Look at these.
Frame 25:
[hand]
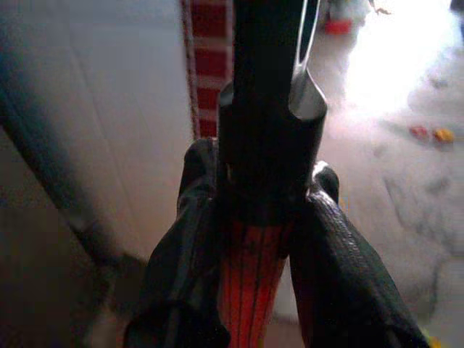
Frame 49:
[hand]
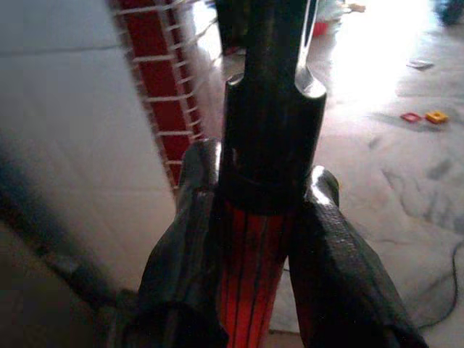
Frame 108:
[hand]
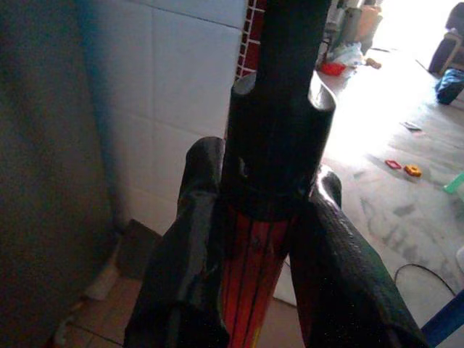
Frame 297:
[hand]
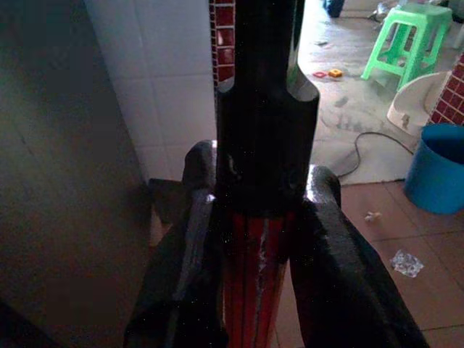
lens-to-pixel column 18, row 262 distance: 35.5 cm.
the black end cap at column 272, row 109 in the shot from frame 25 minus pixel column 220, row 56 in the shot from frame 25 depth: -30.6 cm.
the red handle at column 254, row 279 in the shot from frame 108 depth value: 8.9 cm.
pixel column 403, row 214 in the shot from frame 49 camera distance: 100.7 cm.
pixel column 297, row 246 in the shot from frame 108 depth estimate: 8.3 cm.
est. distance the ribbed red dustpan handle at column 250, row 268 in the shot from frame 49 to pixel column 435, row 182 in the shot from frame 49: 125.8 cm.
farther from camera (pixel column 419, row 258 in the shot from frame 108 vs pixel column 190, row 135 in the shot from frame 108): Pixel column 419, row 258 in the shot from frame 108.
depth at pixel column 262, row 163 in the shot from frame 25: 6.5 cm.
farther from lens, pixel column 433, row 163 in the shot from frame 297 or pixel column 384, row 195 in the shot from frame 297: Pixel column 384, row 195 in the shot from frame 297.
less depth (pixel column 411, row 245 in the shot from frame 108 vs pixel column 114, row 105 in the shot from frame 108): Pixel column 114, row 105 in the shot from frame 108.
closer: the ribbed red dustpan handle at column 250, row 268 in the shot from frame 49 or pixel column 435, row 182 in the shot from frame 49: The ribbed red dustpan handle at column 250, row 268 in the shot from frame 49.
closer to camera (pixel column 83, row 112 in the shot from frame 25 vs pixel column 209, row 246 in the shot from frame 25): Pixel column 209, row 246 in the shot from frame 25.
